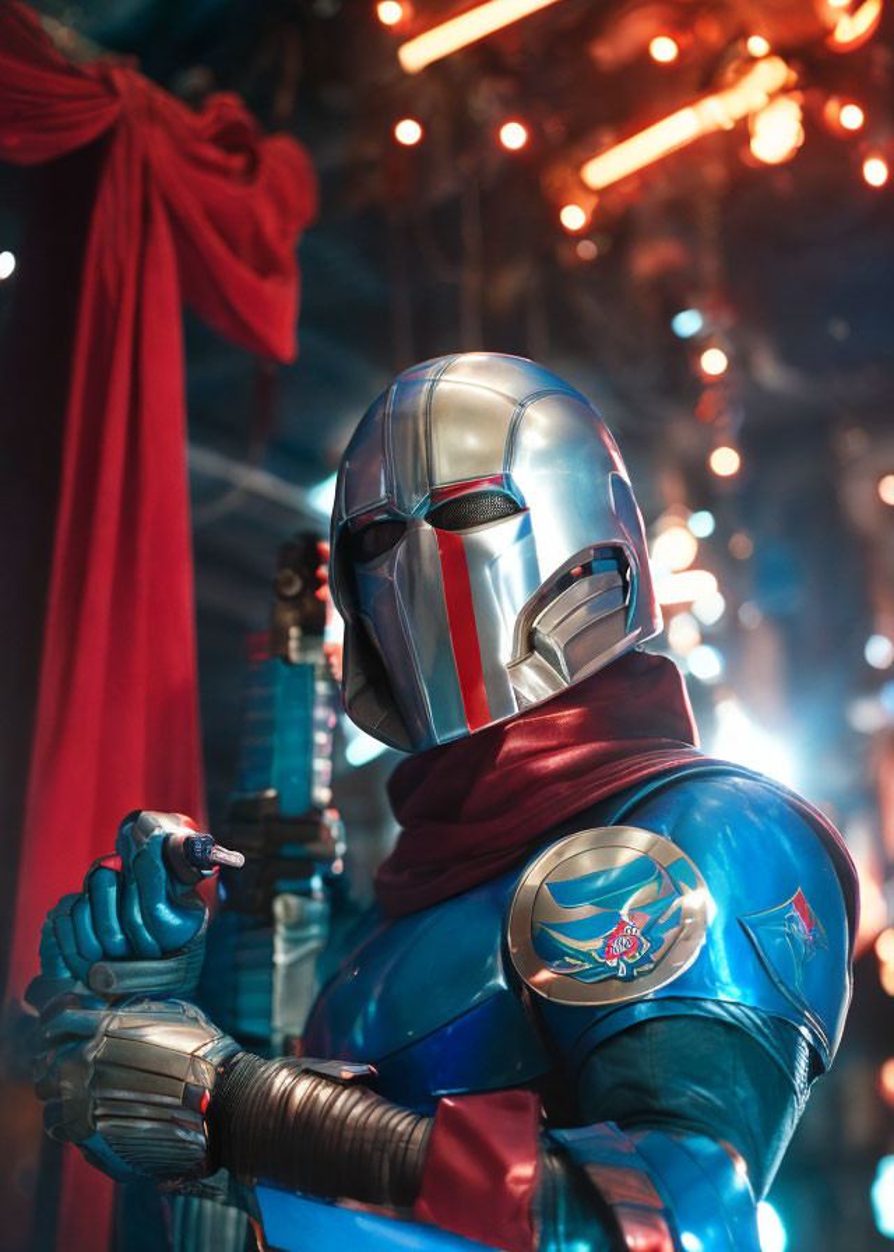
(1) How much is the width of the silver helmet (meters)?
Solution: 0.251
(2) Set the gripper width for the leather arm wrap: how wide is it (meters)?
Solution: 0.074
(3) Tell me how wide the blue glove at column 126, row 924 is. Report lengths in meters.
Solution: 0.100
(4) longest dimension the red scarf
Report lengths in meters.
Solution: 0.277
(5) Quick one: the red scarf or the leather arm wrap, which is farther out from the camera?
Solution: red scarf
